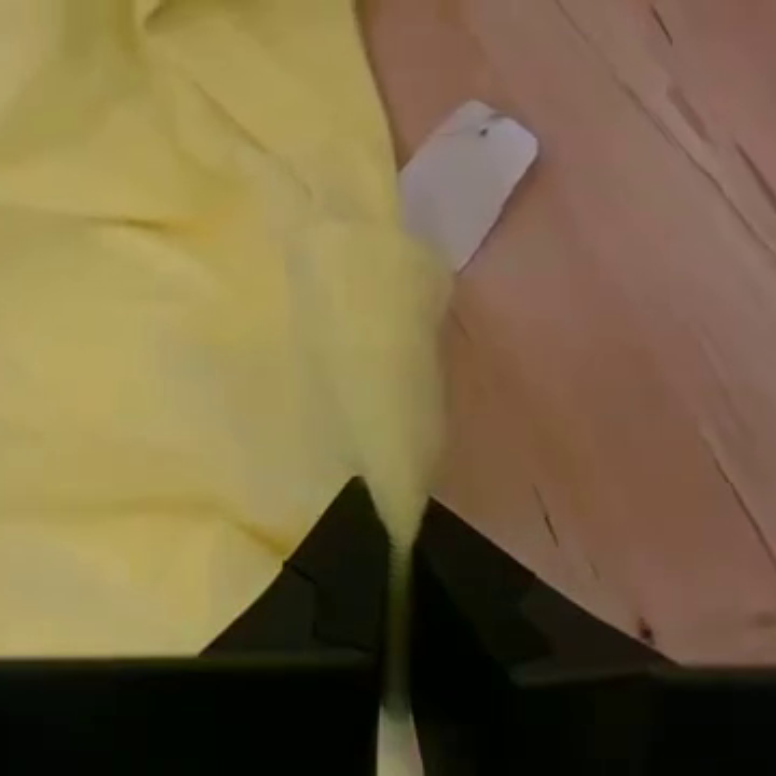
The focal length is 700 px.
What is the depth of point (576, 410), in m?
0.208
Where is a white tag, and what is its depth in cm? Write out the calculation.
Position in the image: (470, 173)
Endpoints: (420, 147), (503, 209)
Span in the image = √((503 − 420)² + (209 − 147)²) = 104 px
Physical span ≈ 3.4 cm
Depth = focal length × physical span ÷ span in the image = 700 × 3.4 ÷ 104 = 22.9 cm
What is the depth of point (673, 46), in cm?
19.5
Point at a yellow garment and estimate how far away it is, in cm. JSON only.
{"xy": [63, 305], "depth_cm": 21.4}
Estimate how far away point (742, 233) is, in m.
0.190
